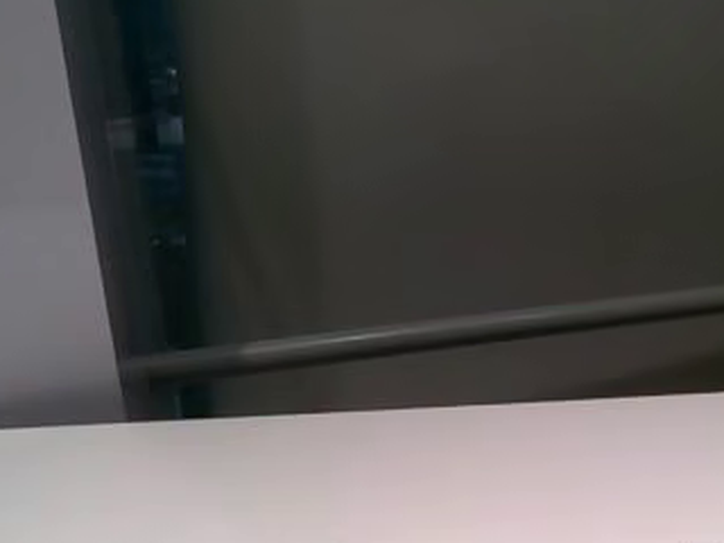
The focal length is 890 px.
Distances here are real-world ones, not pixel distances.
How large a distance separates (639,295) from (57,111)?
67.3cm

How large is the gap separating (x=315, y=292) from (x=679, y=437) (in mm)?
536

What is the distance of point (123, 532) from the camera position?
0.39m

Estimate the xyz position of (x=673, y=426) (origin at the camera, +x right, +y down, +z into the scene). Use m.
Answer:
(0.164, 0.081, 0.447)

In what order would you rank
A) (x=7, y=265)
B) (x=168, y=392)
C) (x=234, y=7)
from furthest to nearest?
(x=234, y=7) > (x=168, y=392) > (x=7, y=265)

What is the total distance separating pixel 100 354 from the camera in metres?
0.52

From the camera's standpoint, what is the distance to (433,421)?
1.557 ft

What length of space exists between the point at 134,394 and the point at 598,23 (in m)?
0.57

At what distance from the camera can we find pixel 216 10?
2.734ft

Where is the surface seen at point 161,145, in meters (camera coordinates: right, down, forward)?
(-0.185, -0.116, 0.873)

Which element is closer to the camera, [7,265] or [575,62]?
[7,265]

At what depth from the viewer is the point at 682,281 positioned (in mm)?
960

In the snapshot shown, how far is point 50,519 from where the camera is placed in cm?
40.5

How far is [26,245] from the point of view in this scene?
19.50 inches

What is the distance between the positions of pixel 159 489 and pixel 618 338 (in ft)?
2.27

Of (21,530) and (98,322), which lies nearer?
(21,530)

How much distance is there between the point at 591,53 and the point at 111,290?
21.68 inches

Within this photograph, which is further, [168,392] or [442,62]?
[442,62]

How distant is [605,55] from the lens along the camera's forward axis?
874 mm

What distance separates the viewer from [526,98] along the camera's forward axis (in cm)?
87.9

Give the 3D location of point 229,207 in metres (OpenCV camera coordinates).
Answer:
(-0.126, -0.061, 0.892)

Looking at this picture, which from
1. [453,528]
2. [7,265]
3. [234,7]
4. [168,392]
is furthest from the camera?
[234,7]

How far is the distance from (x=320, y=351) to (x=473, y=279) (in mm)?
231
